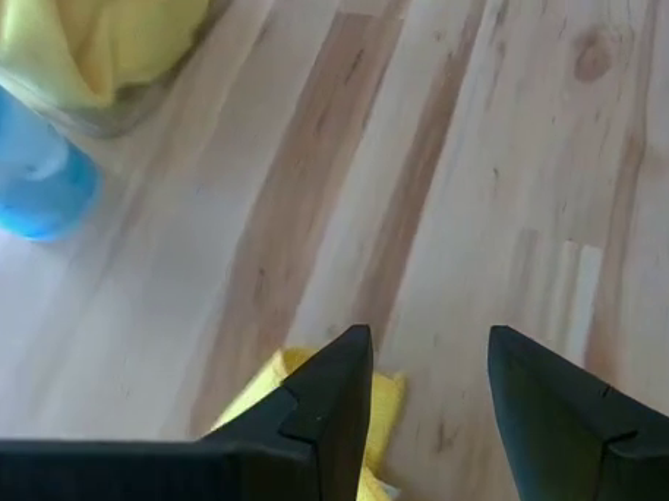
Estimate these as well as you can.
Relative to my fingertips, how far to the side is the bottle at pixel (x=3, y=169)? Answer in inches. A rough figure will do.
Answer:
left: 7 in
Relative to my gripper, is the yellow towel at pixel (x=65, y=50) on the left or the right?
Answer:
left
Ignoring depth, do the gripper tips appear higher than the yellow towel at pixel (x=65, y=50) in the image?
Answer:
no
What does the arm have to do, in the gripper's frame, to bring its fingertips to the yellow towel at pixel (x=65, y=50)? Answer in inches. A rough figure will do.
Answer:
left: 7 in, up: 3 in and forward: 6 in
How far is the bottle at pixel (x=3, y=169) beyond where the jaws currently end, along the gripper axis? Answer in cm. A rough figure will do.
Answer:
12 cm
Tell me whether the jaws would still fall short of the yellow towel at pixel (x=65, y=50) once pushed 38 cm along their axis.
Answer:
no
